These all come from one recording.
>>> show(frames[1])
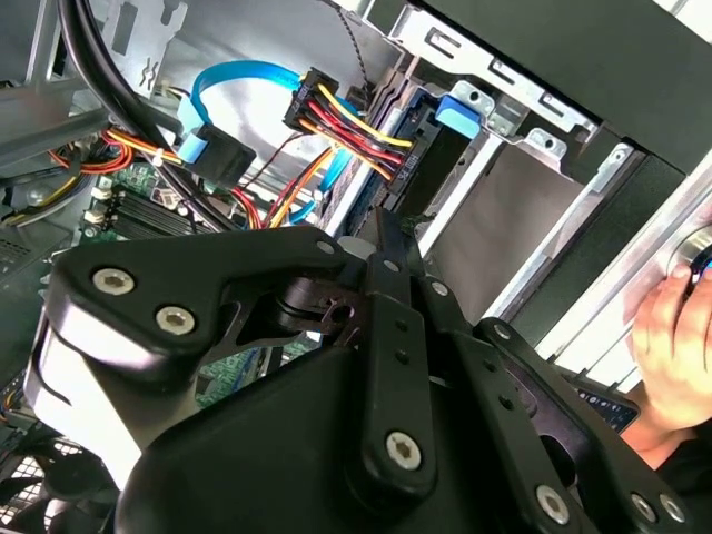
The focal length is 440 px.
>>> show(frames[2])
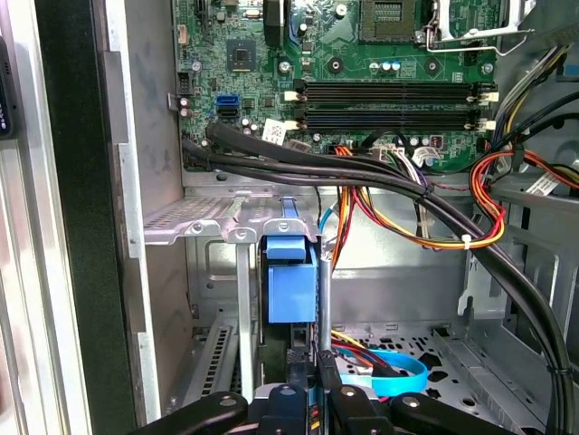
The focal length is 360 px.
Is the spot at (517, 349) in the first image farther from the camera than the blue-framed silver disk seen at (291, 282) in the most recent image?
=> no
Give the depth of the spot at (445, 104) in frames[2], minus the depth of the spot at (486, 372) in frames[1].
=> 18.7 cm
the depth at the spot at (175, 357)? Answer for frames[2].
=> 24.8 cm
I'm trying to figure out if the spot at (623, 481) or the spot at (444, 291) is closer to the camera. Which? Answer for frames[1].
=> the spot at (623, 481)
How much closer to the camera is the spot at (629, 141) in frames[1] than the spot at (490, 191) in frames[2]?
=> 11.8 cm
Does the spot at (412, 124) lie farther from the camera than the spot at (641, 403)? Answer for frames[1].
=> no
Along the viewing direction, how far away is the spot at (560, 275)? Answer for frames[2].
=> 21.5 cm
